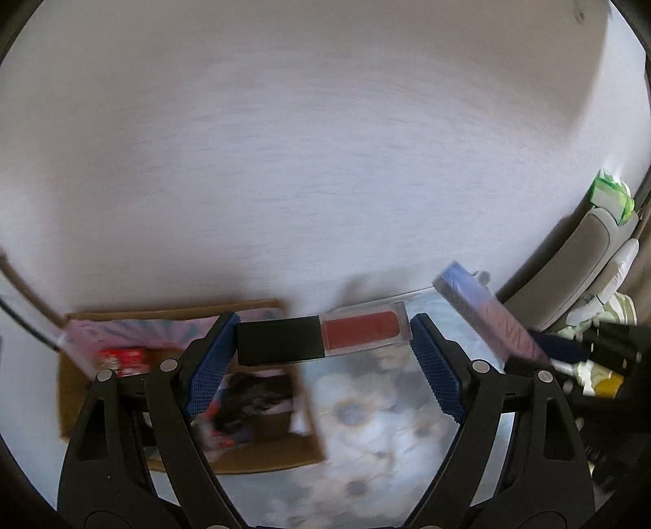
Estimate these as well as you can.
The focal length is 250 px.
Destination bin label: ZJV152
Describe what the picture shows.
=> A black gripper with blue pads holds a lip gloss tube with a black cap in front of a white surface, with an open cardboard box and a floral cloth below.
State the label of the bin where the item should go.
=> ZJV152
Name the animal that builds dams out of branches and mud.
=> The beaver
Give me the range from the camera to the floral cloth at (378, 438).
=> Seen from the camera, the floral cloth at (378, 438) lies at a depth of 29.7 centimetres.
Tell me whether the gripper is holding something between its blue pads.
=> Yes, it is.
how far away is the lip gloss tube at (322, 337) from point (440, 386)
=> In the real scene, point (440, 386) and the lip gloss tube at (322, 337) are separated by 5.2 centimetres, point to point.
